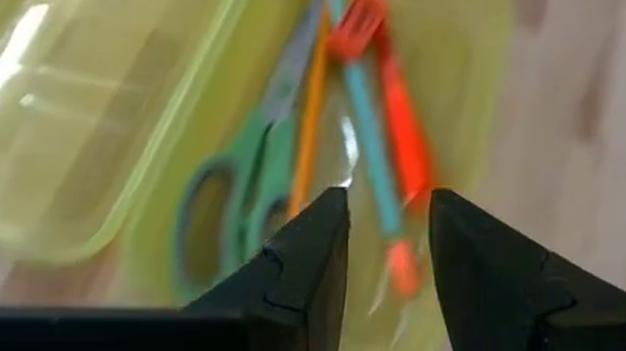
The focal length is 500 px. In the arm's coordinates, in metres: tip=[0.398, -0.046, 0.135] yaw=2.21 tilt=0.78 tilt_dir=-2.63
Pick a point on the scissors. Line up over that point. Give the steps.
Scissors: at (244, 169)
Where the gripper would land: (334, 287)
Gap right in the image ≈ -0.047 m
Gap up in the image ≈ 0.055 m
Image right, in the arm's axes = (cos(yaw), sin(yaw)) = (cos(2.21), sin(2.21)) = (-0.597, 0.803)
Image up, in the arm's axes = (-sin(yaw), cos(yaw)) = (-0.803, -0.597)
Move = gap right × image right + gap up × image up = -0.047 × (-0.597, 0.803) + 0.055 × (-0.803, -0.597) = (-0.016, -0.071) m
New position = tip + move = (0.398, -0.046) + (-0.016, -0.071) = (0.382, -0.117) m
Distance to move = √((-0.016)² + (-0.071)²) = 0.073 m
Lined up before moving (within 0.02 m)? 0.073 ≥ 0.02, so no
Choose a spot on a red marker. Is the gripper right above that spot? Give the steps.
Red marker: at (405, 161)
Where the gripper would land: (334, 287)
Gap right in the image ≈ 0.035 m
Gap up in the image ≈ 0.062 m
Image right, in the arm's axes = (cos(yaw), sin(yaw)) = (cos(2.21), sin(2.21)) = (-0.597, 0.803)
Image up, in the arm's axes = (-sin(yaw), cos(yaw)) = (-0.803, -0.597)
Move = gap right × image right + gap up × image up = 0.035 × (-0.597, 0.803) + 0.062 × (-0.803, -0.597) = (-0.071, -0.009) m
New position = tip + move = (0.398, -0.046) + (-0.071, -0.009) = (0.327, -0.055) m
Distance to move = √((-0.071)² + (-0.009)²) = 0.072 m
Lined up (within 0.02 m)? 0.072 ≥ 0.02, so no
